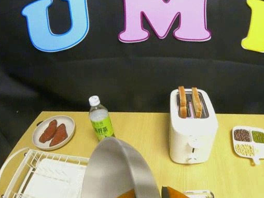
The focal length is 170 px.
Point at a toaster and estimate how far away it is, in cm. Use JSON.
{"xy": [193, 132], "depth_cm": 39.1}
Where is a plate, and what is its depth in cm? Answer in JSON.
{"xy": [116, 176], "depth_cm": 22.0}
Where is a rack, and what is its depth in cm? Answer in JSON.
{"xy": [41, 184], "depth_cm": 40.4}
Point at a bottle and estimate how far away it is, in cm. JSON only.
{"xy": [100, 120], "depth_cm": 45.3}
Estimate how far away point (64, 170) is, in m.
0.451
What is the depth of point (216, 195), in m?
0.388
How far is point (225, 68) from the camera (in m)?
0.652
